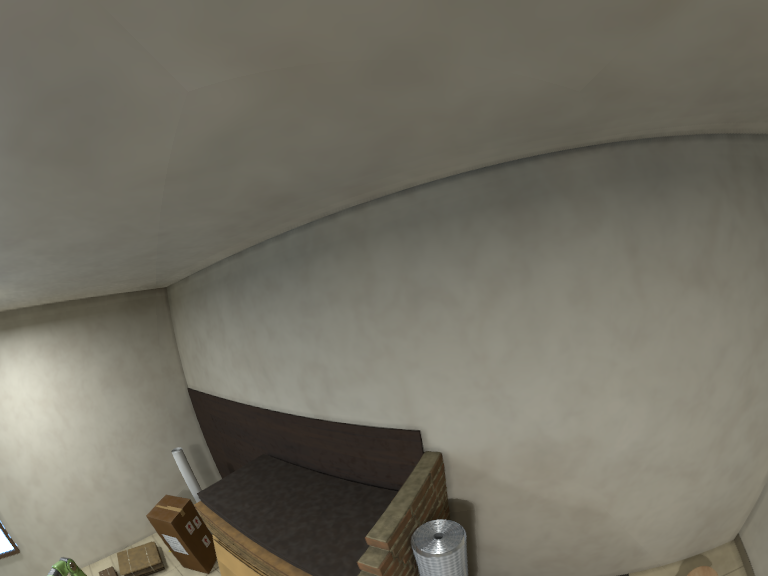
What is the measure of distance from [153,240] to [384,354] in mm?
1300

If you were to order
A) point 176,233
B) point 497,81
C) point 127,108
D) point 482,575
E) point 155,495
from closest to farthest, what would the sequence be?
point 127,108
point 497,81
point 176,233
point 482,575
point 155,495

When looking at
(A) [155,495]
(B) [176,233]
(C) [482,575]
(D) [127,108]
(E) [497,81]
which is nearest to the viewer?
(D) [127,108]

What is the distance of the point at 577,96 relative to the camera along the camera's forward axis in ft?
1.77

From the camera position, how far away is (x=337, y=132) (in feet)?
2.21

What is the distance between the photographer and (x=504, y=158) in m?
1.02

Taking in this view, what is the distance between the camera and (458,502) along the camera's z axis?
1322mm

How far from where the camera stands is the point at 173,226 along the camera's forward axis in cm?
100.5

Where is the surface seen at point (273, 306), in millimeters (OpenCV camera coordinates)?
(-715, 120, 1784)

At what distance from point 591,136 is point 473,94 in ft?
2.05

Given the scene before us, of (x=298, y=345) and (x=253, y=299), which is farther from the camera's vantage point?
(x=253, y=299)

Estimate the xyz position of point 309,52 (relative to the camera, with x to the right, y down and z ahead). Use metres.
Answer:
(-0.125, -0.394, 0.363)

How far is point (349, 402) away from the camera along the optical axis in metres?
1.58

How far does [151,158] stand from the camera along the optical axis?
49.8 cm

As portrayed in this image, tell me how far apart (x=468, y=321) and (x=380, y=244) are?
1.793 feet

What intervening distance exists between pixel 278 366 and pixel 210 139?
1602 millimetres

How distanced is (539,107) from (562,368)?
3.284ft

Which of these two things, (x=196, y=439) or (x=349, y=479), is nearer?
(x=349, y=479)

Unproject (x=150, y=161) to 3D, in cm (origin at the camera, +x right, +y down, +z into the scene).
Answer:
(-57.9, -31.4, 50.8)

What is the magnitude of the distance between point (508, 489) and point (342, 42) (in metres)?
1.84

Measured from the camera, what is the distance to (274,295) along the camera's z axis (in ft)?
5.80

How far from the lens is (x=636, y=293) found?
34.10 inches
